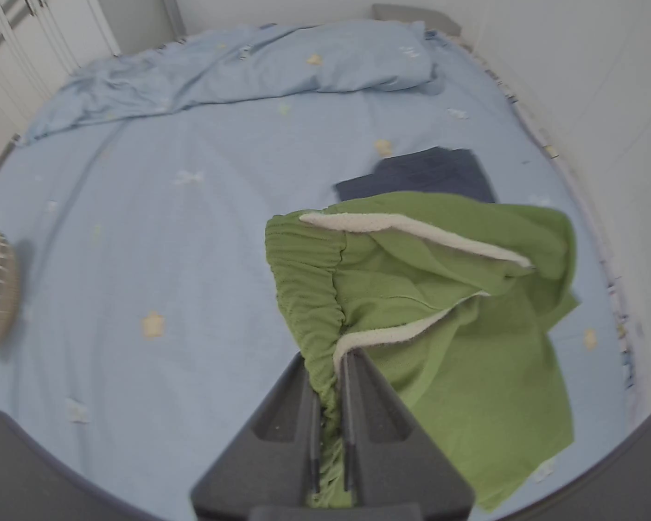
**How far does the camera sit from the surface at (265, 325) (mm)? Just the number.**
273

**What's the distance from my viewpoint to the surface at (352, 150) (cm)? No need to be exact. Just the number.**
37

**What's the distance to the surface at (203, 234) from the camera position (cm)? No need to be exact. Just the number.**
32

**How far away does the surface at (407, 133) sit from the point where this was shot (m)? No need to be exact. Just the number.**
0.38

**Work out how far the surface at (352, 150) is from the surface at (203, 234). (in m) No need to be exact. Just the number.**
0.27

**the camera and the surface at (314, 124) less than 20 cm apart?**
No.

